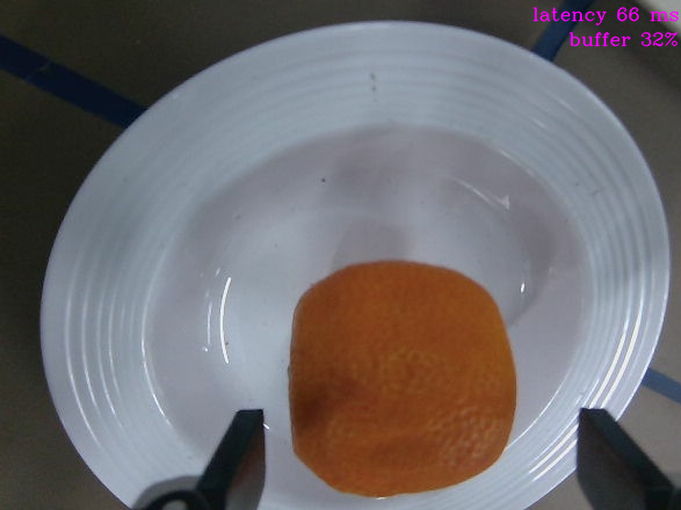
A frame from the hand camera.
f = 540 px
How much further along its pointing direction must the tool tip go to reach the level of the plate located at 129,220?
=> Close to 1.4 centimetres.
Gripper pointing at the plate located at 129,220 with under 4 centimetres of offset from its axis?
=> nope
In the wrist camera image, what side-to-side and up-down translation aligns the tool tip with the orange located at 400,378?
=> Shift 0.4 centimetres left and 1.3 centimetres up.
